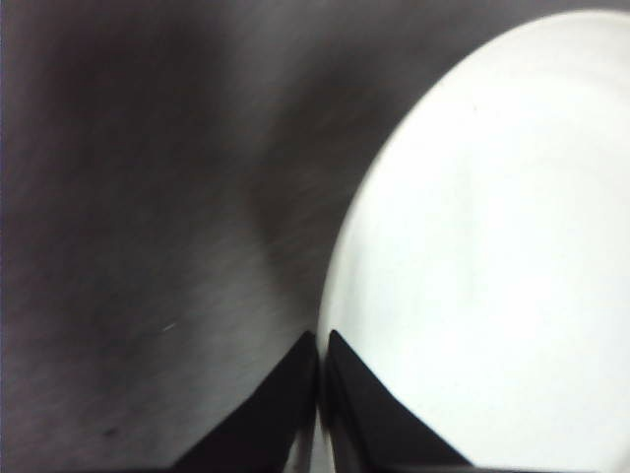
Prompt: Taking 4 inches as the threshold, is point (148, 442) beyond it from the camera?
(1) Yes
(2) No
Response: 1

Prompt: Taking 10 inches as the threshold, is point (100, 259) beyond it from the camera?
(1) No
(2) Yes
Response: 1

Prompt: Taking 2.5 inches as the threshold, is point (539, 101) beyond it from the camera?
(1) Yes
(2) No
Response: 1

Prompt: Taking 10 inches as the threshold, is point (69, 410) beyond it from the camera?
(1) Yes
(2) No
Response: 2

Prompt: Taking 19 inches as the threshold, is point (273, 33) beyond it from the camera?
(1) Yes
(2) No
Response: 2

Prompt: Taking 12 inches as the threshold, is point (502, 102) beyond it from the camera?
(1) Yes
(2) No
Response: 2

